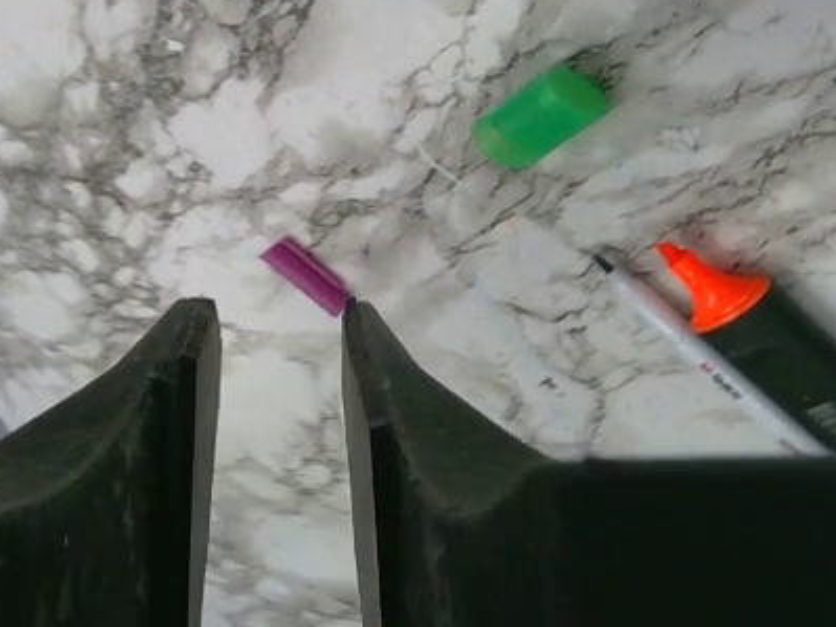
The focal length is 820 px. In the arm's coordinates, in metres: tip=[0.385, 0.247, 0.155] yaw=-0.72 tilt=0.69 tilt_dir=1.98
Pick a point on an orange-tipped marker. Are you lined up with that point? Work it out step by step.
Orange-tipped marker: at (726, 296)
Going straight down, the gripper lands at: (553, 83)
Offset right in the image: about 0.059 m
Offset up in the image: about -0.052 m
Image right, in the arm's axes = (cos(yaw), sin(yaw)) = (cos(-0.72), sin(-0.72)) = (0.752, -0.659)
Image up, in the arm's axes = (-sin(yaw), cos(yaw)) = (0.659, 0.752)
Move = offset right * image right + offset up * image up = 0.059 * (0.752, -0.659) + (-0.052) * (0.659, 0.752) = (0.010, -0.078) m
New position = tip + move = (0.385, 0.247) + (0.010, -0.078) = (0.395, 0.169) m
Distance to move = sqrt(0.010^2 + (-0.078)^2) = 0.079 m
Lined up (within 0.02 m)? 0.079 >= 0.02, so no
